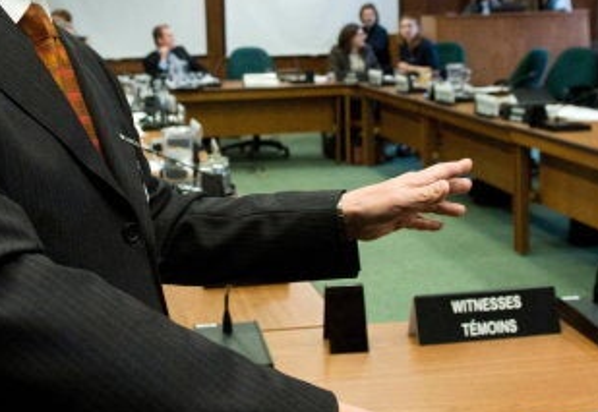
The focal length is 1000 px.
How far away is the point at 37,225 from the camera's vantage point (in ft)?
3.09

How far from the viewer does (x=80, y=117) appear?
3.53 feet

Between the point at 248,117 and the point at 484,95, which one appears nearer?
the point at 484,95

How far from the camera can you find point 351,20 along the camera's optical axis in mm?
12018

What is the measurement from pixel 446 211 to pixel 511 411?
1.24 feet

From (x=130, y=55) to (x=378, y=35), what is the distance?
3268 mm

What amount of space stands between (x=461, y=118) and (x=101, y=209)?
17.2 feet

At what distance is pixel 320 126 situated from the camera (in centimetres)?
862

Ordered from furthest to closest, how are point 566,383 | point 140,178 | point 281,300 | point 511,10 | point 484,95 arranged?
point 511,10
point 484,95
point 281,300
point 566,383
point 140,178

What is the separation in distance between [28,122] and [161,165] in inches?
96.3

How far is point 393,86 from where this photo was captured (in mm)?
8144

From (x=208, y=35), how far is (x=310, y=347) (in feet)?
33.3

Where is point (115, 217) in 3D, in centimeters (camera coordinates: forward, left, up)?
(101, 19, -1)

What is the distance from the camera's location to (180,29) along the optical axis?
11.6m

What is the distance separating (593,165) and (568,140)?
0.29 metres

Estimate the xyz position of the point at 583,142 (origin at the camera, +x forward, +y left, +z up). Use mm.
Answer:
(4592, -1301, 293)

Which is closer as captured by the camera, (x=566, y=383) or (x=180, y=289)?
(x=566, y=383)

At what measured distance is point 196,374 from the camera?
0.79 metres

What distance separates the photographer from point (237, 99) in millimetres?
8312

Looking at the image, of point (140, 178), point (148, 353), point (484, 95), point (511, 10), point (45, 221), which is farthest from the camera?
point (511, 10)

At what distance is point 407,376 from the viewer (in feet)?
5.61

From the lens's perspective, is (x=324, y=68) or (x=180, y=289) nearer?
(x=180, y=289)

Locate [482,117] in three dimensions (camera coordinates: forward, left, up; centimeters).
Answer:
(573, -105, 51)
